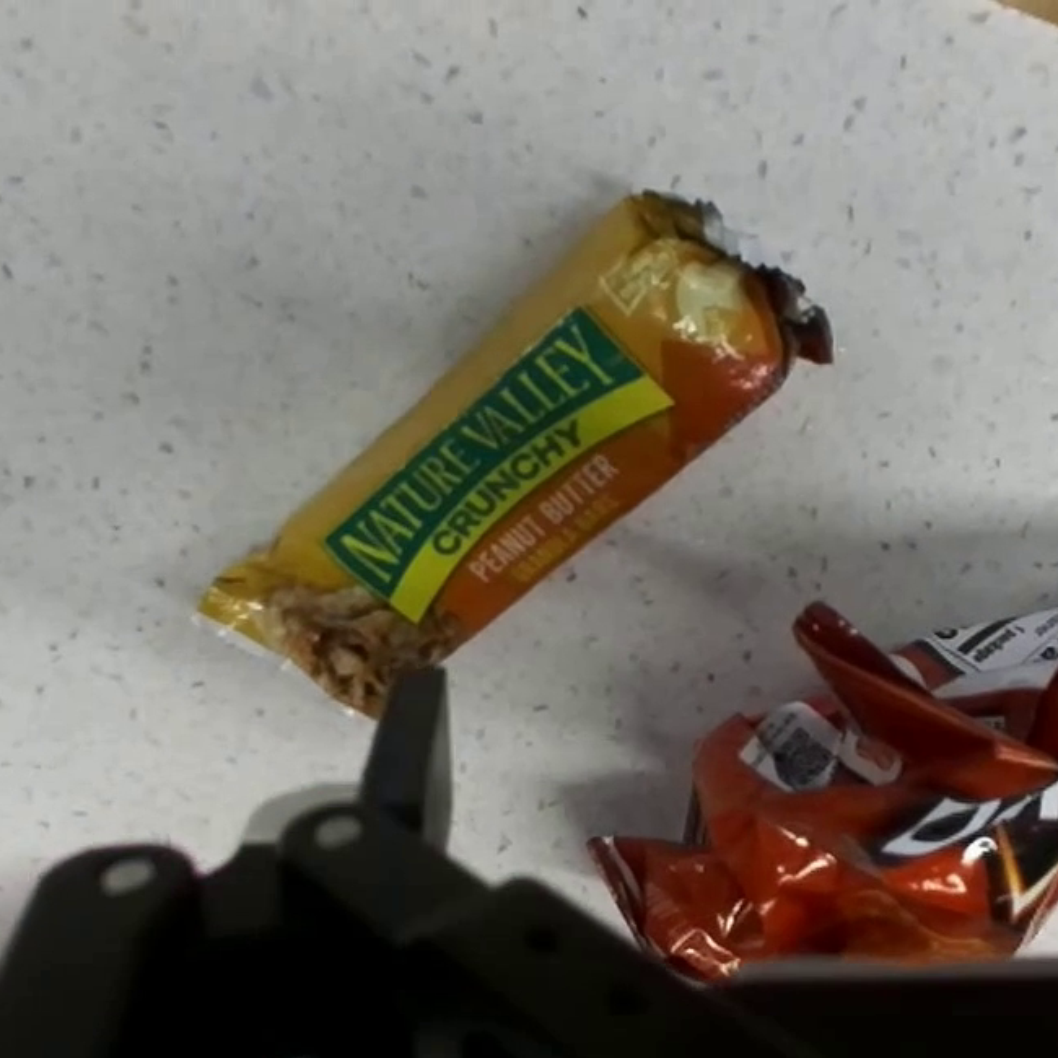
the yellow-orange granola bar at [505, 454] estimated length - 117 millimeters
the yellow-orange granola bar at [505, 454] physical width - 42 millimeters
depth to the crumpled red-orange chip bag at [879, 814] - 218 millimeters
